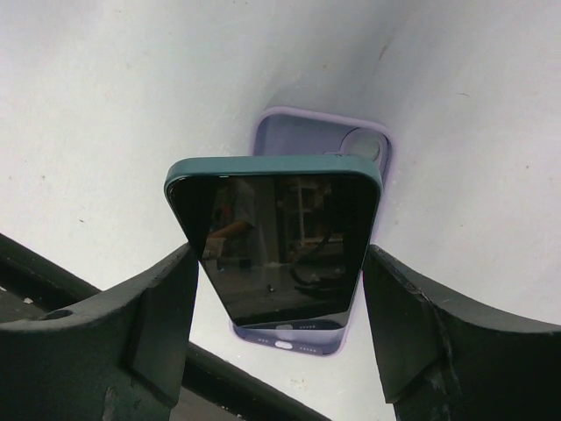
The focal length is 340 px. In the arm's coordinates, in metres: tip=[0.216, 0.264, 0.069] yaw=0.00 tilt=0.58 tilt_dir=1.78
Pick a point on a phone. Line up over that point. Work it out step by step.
Phone: pixel (276, 232)
Going straight down, the gripper lands at: (281, 251)
Error right in the picture ≈ 0.001 m
Error up in the picture ≈ 0.016 m
Picture right, in the arm's axes = (cos(yaw), sin(yaw)) = (cos(0.00), sin(0.00)) = (1.000, 0.000)
Picture up, in the arm's axes = (-sin(yaw), cos(yaw)) = (0.000, 1.000)
Move = error right × picture right + error up × picture up = 0.001 × (1.000, 0.000) + 0.016 × (0.000, 1.000) = (0.001, 0.016) m
Goal = tip + move = (0.216, 0.264) + (0.001, 0.016) = (0.217, 0.280) m
Distance to move = √(0.001² + 0.016²) = 0.016 m
Already lined up (within 0.02 m)? 0.016 < 0.02, so yes
